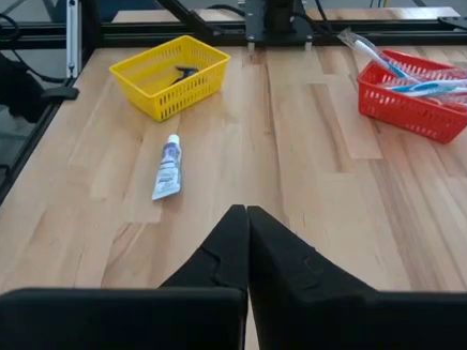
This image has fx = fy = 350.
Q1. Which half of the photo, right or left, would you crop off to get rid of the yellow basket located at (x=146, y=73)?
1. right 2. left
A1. 2

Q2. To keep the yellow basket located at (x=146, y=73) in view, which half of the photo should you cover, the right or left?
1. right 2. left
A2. 1

